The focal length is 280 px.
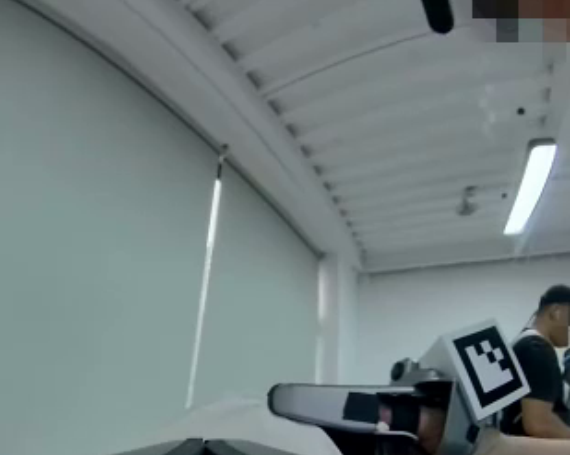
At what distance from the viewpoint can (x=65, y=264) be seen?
28.35 inches

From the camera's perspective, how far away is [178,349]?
1.068 m

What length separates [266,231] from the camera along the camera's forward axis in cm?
206.5

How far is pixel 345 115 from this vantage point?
1.954m

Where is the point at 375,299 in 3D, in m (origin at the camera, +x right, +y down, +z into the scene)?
(1.094, 0.805, 3.347)

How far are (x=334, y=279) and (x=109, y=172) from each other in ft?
7.727

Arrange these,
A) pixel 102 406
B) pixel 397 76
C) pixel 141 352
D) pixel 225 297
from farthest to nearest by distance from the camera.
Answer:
pixel 397 76 → pixel 225 297 → pixel 141 352 → pixel 102 406

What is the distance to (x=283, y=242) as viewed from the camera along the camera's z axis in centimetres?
227.1

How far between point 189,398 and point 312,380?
158.6 cm

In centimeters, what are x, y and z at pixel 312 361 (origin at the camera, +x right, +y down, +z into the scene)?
(30.0, 118.4, 238.8)

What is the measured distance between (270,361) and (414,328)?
6.615 ft

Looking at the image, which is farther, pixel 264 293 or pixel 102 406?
pixel 264 293

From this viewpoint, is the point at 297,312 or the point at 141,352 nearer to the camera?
the point at 141,352

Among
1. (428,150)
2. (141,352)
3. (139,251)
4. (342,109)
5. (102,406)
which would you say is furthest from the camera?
(428,150)

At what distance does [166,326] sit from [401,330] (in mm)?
2800

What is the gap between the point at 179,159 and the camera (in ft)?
4.567

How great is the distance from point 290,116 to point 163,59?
918 millimetres

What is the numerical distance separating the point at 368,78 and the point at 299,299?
5.452 feet

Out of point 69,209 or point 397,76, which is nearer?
point 69,209

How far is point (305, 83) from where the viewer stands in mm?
1751

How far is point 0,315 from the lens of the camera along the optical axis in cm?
48.5

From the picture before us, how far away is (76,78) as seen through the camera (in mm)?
928

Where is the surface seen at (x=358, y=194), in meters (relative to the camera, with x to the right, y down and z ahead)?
(0.660, -0.304, 2.666)
